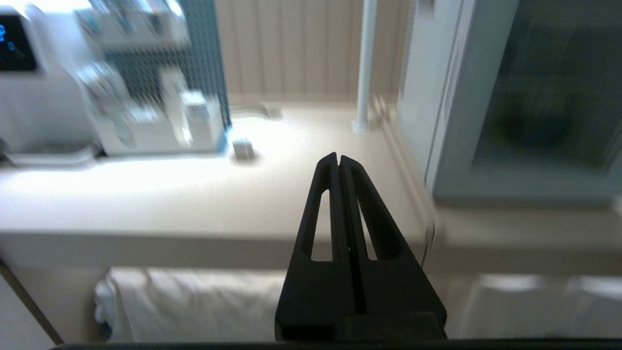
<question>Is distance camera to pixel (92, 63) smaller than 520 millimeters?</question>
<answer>no</answer>
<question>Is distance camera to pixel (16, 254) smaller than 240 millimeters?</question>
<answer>no</answer>
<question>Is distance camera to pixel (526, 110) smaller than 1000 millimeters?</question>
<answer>yes</answer>
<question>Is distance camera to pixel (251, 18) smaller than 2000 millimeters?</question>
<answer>yes</answer>
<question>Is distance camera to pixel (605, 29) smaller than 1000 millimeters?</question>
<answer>yes</answer>
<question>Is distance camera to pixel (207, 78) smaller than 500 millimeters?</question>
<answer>no</answer>
